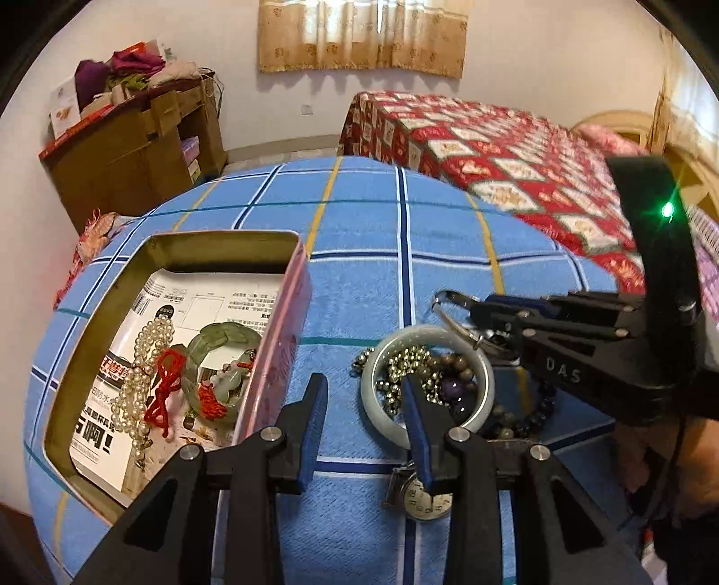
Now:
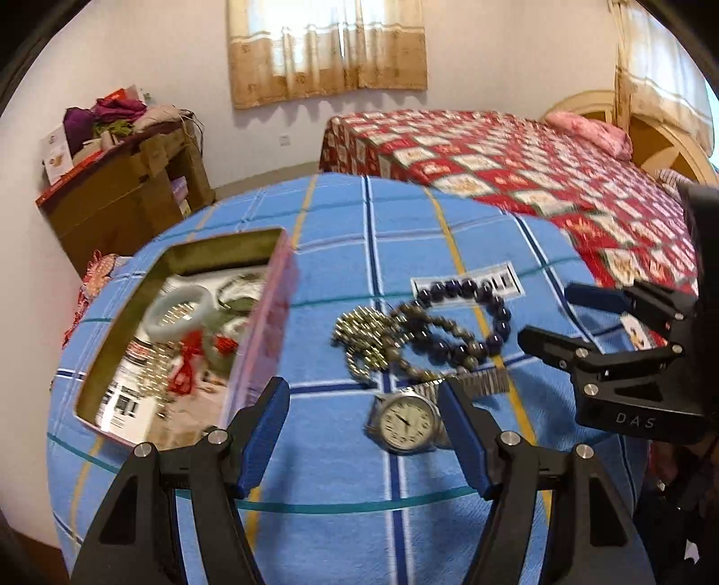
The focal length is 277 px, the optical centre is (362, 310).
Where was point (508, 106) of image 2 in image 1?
[541, 109]
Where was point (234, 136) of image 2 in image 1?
[255, 100]
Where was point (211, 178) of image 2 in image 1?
[226, 140]
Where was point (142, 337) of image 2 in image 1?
[117, 351]
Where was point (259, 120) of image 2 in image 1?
[283, 86]
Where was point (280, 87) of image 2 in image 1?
[309, 56]
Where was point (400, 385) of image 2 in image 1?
hidden
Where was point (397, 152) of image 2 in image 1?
[431, 141]
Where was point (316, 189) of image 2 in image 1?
[339, 175]
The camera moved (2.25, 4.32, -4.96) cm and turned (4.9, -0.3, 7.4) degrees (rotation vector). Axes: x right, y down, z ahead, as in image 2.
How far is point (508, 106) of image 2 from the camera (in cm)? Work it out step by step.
Same point in image 1: (541, 109)
Lens distortion: too large to triangulate
Estimated depth ≈ 187.7 cm
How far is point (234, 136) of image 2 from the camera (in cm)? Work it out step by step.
Same point in image 1: (255, 100)
Lens distortion: too large to triangulate
Estimated depth ≈ 162.8 cm
